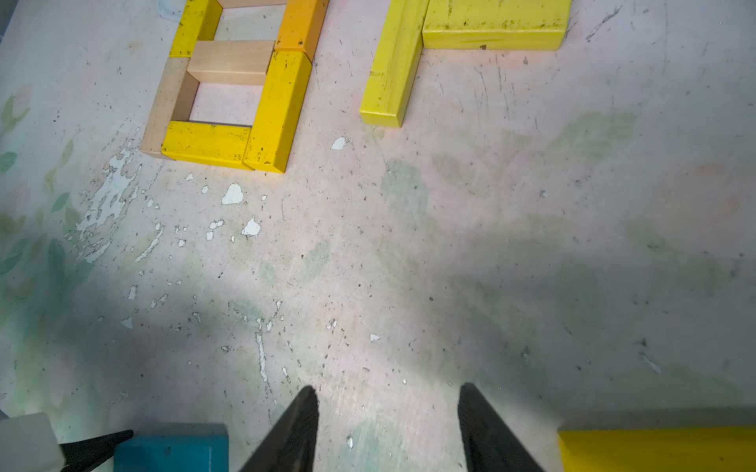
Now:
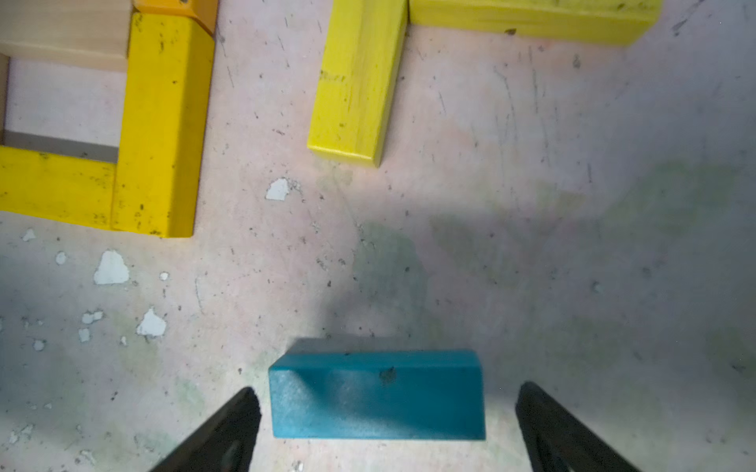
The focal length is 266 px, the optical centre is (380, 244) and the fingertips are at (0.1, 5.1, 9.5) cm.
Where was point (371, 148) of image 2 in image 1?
[396, 109]
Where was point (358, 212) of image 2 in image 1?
[387, 154]
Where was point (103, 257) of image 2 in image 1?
[229, 188]
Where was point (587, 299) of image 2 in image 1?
[537, 202]
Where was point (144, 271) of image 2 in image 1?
[252, 195]
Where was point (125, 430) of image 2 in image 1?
[223, 298]
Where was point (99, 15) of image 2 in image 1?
[255, 54]
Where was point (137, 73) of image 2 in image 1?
[270, 80]
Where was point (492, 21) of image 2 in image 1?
[471, 41]
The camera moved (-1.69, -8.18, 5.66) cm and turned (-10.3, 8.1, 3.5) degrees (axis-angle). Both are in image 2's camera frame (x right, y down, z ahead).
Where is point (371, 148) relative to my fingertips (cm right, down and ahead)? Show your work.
Same point in image 1: (396, 109)
Lens distortion: small, but non-square pixels can throw off triangulation
Depth by eye ≈ 10.8 cm
Right of the camera ≈ -0.4 cm
Down from the camera ≈ -3.6 cm
Offset = (right, down, depth) - fingertips = (-0.4, -3.6, 10.8) - (0.1, 5.1, 9.5) = (-0.5, -8.7, 1.3) cm
Is that point where the fingertips would close? no
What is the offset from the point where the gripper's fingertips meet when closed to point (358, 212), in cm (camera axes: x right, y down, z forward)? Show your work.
Same point in image 1: (387, 154)
Lens distortion: small
Corrected for the turn = (387, 154) rotated by (10.3, -8.1, -3.5) degrees = (341, 96)
Parallax in y = 96 - 212 = -116 px
Pixels from centre = 96 - 244 = -148 px
Depth = (focal length × move down - pixels from centre × move ahead) / parallax = (266 × (-8.18) - (-148) × 5.66) / (-116) = (-2175.88 - (-837.68)) / (-116) = -1338.2 / (-116) = 11.5 cm
Right of the camera = (x - centre x) × depth / focal length = (358 - 380) × 11.5 / 266 = -1.0 cm
Down from the camera = (y - centre y) × depth / focal length = (212 - 244) × 11.5 / 266 = -1.4 cm
Offset = (right, down, depth) - fingertips = (-1.0, -1.4, 11.5) - (0.1, 5.1, 9.5) = (-1.1, -6.5, 2.0) cm
Is that point where the fingertips would close? no
